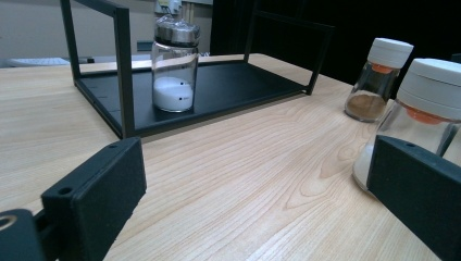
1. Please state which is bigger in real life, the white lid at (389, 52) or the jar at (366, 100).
The jar.
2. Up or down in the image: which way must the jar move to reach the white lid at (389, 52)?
Up.
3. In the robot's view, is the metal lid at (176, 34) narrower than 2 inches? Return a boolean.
True
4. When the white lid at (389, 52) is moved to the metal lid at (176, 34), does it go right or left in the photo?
Left.
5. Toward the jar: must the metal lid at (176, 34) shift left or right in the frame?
Right.
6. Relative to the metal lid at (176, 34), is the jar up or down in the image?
Down.
